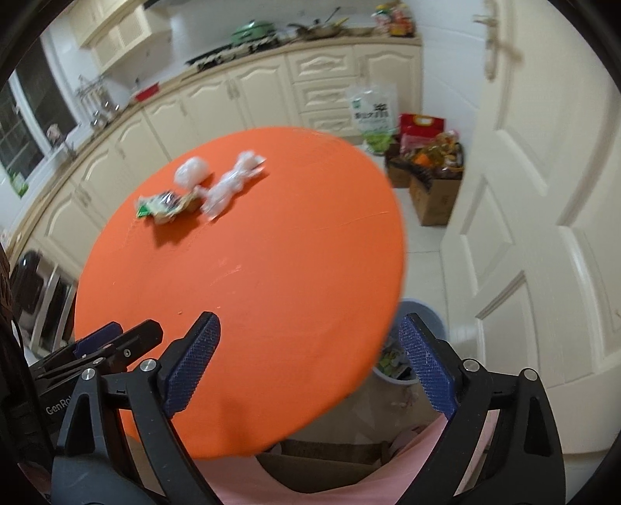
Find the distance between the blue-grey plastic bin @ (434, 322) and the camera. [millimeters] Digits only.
607
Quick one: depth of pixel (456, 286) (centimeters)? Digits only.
77
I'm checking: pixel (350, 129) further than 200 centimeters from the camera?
no
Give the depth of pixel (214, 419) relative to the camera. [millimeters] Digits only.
157
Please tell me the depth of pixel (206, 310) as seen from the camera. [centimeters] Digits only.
23
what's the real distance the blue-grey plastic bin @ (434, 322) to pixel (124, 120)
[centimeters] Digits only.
221
